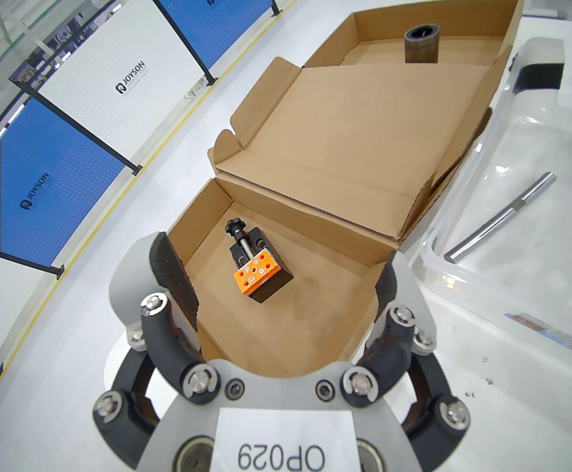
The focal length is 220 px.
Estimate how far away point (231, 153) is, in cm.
37.8
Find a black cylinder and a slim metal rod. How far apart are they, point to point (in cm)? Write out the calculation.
Black cylinder: pixel (421, 43), depth: about 30.0 cm
Slim metal rod: pixel (500, 217), depth: about 21.1 cm
Offset across the image: about 27.7 cm
Depth offset = 30.0 - 21.1 = 8.9 cm
Total distance = sqrt(offset across the image^2 + depth offset^2) = sqrt(27.7^2 + 8.9^2) = 29.1 cm
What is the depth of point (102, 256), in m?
1.84
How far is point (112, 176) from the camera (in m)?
2.19
